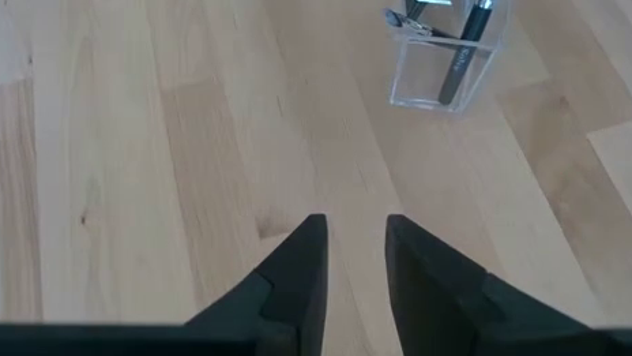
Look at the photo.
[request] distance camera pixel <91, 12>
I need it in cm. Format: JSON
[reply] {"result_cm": 36.8}
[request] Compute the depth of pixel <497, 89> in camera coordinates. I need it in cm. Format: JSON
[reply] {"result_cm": 31.5}
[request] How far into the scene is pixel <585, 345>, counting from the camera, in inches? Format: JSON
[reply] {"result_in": 1.6}
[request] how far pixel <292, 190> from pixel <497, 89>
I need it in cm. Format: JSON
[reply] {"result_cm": 16.3}
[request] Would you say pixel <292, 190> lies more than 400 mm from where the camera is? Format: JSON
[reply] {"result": false}
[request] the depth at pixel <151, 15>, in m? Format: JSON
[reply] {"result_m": 0.364}
